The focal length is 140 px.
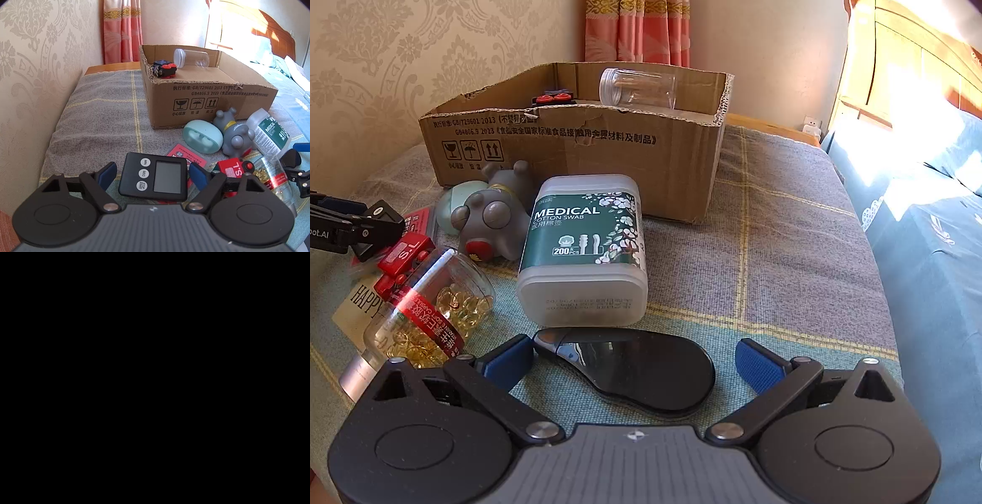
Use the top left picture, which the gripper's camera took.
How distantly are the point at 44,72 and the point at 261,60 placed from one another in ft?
5.631

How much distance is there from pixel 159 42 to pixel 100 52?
0.784 m

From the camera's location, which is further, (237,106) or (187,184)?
(237,106)

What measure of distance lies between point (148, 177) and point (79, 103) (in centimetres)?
20.4

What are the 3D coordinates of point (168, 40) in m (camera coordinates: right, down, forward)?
(0.148, -0.893, 1.241)

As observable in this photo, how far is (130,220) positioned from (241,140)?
0.553ft

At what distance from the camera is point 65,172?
0.506ft

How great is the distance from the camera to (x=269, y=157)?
5.29 inches

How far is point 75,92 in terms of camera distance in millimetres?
284

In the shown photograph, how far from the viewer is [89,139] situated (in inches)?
7.29

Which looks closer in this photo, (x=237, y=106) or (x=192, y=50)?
(x=237, y=106)

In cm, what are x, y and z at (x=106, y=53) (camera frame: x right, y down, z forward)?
(-28.1, -45.8, 74.4)

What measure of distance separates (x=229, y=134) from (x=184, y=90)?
0.279 ft

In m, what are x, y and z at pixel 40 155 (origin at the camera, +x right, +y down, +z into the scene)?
(-0.168, 0.038, 0.165)

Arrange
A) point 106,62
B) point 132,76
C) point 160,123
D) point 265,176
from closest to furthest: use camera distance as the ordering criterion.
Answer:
point 265,176 → point 160,123 → point 132,76 → point 106,62

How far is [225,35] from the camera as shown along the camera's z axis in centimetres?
106.5

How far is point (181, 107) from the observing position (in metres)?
0.192

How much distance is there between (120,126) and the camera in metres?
0.217

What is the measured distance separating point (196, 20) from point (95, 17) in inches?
43.12

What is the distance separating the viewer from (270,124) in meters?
0.176

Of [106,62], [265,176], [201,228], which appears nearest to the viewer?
[201,228]

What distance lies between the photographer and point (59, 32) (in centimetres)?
20.7

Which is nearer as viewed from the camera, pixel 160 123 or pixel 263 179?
pixel 263 179
